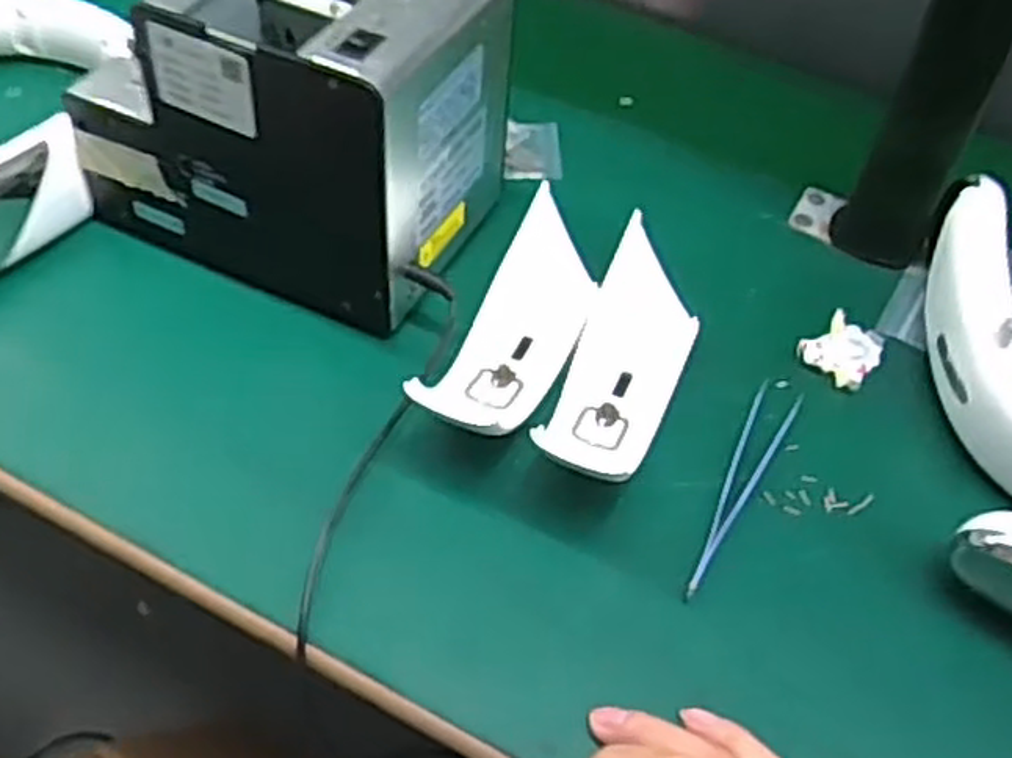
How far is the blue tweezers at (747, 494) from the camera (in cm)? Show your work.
Edges: (802, 395), (684, 595)
Physical size across the view ~ 10.4 cm
Apparent size = sqrt((802 - 684)**2 + (595 - 395)**2) = 232 px
Focal length ~ 1050 px
Distance from the camera = focal length * physical size / apparent size = 1050 * 10.4 / 232 = 47.1 cm
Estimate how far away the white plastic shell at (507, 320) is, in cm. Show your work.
Edges: (552, 194), (410, 401)
Physical size across the view ~ 12.4 cm
Apparent size = sqrt((552 - 410)**2 + (401 - 194)**2) = 251 px
Distance from the camera = focal length * physical size / apparent size = 1050 * 12.4 / 251 = 51.9 cm
